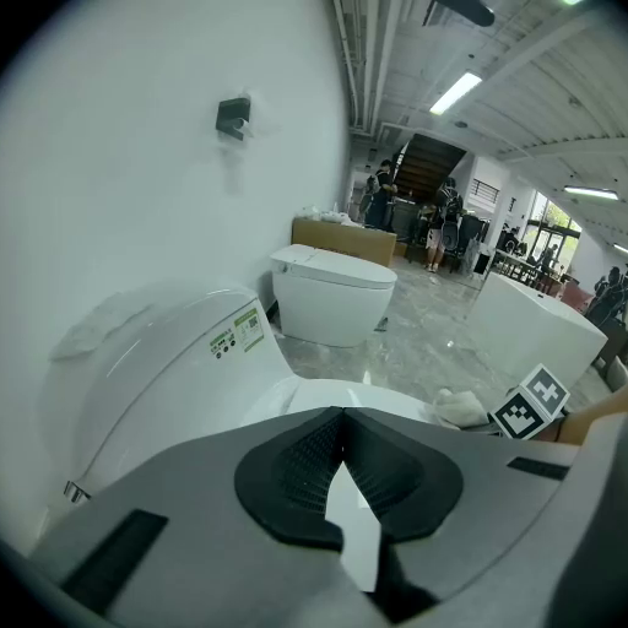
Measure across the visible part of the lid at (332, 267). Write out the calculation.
Actual size ≈ 66.5 cm
Opposite edges: (274, 255), (395, 280)
Size in the image = sqrt((395 - 274)^2 + (280 - 255)^2) = 124 px
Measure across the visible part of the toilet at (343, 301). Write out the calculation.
Actual size ≈ 64.2 cm
Opposite edges: (273, 284), (384, 312)
Size in the image = sqrt((384 - 273)^2 + (312 - 284)^2) = 114 px
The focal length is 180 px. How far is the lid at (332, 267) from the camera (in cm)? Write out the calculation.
Depth = focal length * actual size / size in the image = 180 * 66.5 / 124 = 96.5 cm
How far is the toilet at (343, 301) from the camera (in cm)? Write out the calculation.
Depth = focal length * actual size / size in the image = 180 * 64.2 / 114 = 101.4 cm
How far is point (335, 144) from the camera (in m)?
2.096
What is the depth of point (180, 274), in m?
0.468
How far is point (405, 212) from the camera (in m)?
3.794
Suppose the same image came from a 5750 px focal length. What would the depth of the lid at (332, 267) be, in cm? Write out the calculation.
Depth = focal length * actual size / size in the image = 5750 * 66.5 / 124 = 3083.7 cm
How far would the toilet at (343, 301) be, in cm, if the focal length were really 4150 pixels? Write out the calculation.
Depth = focal length * actual size / size in the image = 4150 * 64.2 / 114 = 2337.1 cm
